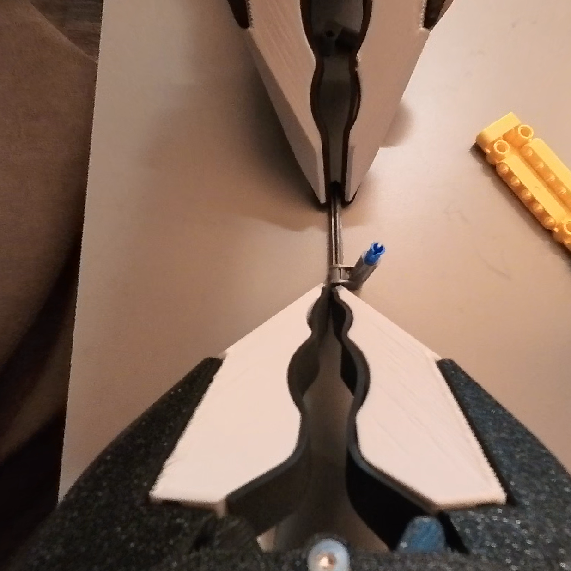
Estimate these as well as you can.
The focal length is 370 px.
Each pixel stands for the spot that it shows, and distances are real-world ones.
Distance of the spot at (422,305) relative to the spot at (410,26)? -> Somewhere around 9.8 centimetres.
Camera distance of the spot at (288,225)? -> Around 16.6 centimetres.
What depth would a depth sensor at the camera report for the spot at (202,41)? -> Looks like 19.8 centimetres.
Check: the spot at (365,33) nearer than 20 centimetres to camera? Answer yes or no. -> yes
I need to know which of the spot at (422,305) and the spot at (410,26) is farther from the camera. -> That's the spot at (422,305).
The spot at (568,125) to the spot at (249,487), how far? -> Around 22.4 centimetres.
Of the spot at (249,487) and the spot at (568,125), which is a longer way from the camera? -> Probably the spot at (568,125).
